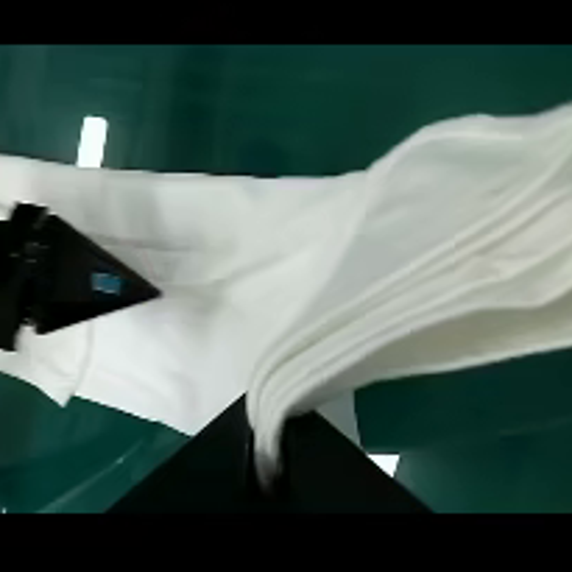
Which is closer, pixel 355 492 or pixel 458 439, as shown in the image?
pixel 355 492

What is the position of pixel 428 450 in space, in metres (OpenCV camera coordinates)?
(0.083, 0.097, 0.379)

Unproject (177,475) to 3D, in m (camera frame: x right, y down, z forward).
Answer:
(-0.020, 0.035, 0.115)

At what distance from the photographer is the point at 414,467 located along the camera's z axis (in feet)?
1.26

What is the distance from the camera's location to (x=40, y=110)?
0.48 m

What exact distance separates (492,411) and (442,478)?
0.05 m

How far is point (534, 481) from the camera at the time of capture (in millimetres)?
349

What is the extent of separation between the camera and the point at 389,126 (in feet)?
1.22

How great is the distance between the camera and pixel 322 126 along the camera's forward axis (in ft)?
1.28

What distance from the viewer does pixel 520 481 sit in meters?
0.35

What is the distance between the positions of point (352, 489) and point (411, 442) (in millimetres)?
284

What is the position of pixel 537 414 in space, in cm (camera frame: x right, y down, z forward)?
(13.2, 6.8, 34.8)

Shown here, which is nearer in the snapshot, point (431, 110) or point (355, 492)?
point (355, 492)

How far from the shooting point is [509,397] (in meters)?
0.35

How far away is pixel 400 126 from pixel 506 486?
20.7 cm

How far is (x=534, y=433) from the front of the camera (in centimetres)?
34.9

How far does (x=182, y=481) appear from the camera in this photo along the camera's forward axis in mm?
113

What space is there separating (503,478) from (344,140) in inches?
8.27

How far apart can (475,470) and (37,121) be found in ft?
1.27
